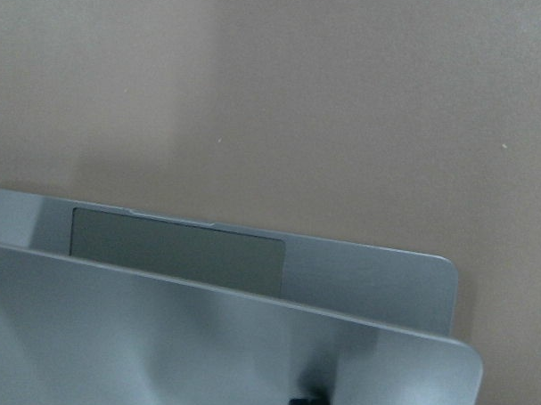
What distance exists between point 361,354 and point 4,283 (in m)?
0.155

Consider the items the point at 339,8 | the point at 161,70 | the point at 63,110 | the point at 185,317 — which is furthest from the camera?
the point at 63,110

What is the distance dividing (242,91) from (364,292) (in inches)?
5.00

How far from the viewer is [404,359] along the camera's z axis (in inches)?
5.65

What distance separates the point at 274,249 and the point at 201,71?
0.360 feet

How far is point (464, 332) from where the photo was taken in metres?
0.202

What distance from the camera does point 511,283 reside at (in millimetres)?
195

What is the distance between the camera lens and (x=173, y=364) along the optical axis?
16.6 centimetres

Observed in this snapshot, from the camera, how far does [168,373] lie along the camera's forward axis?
16.7 cm

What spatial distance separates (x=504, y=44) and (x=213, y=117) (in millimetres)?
151

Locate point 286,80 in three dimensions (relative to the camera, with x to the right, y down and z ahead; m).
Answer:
(0.009, -0.066, 0.222)

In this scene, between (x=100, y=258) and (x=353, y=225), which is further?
(x=100, y=258)

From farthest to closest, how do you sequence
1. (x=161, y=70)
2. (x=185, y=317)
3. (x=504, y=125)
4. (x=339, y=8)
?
(x=161, y=70) > (x=339, y=8) > (x=504, y=125) > (x=185, y=317)

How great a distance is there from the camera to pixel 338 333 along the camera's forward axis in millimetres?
147

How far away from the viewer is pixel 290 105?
22.2cm

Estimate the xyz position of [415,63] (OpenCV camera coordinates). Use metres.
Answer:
(0.072, -0.069, 0.202)

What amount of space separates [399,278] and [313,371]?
3.00 inches

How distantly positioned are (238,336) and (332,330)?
0.118 feet

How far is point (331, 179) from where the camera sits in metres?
0.218

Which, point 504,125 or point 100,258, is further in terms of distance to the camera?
point 100,258

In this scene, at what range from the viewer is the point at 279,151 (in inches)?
8.86

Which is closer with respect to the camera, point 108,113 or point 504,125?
point 504,125

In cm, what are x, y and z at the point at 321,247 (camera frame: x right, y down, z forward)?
(2.7, 2.3, 21.5)
